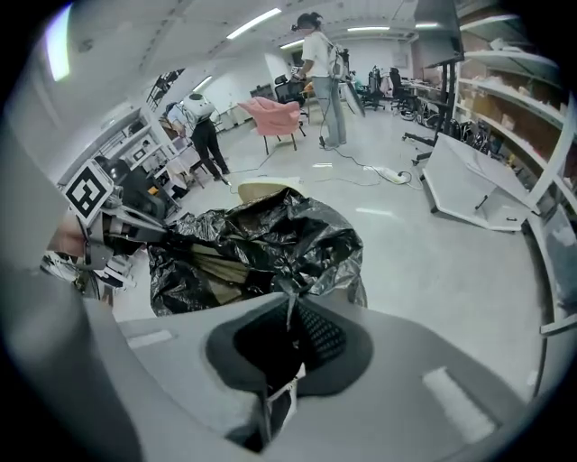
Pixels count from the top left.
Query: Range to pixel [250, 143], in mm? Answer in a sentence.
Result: Along the camera's viewing axis, pixel [250, 143] is 2802 millimeters out.
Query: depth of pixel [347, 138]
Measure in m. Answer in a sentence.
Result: Along the camera's viewing axis, pixel [347, 138] is 1.699 meters out.
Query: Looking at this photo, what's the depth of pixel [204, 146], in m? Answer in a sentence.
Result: Seen from the camera, pixel [204, 146] lies at a depth of 1.512 meters.
